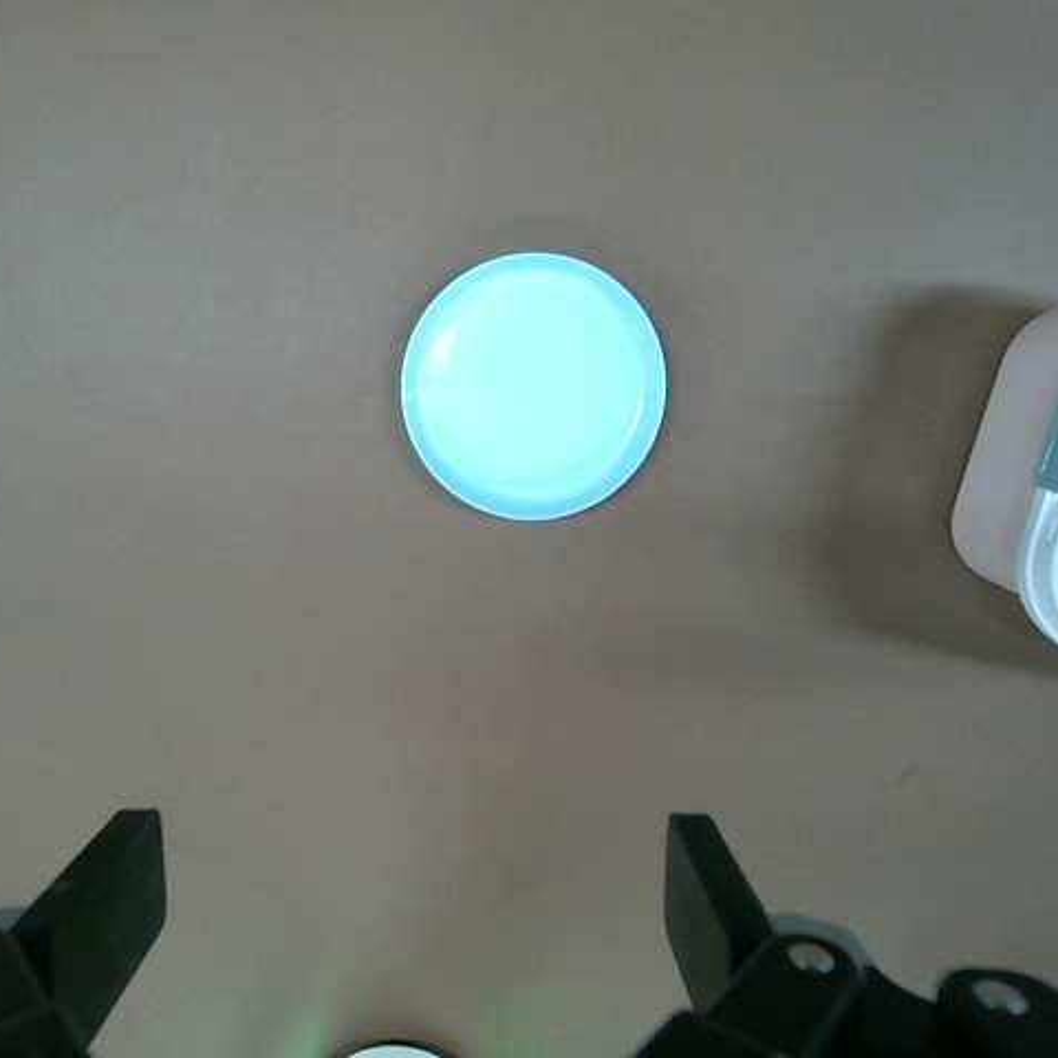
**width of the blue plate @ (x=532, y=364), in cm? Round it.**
19cm.

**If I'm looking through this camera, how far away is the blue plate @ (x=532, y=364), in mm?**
612mm.

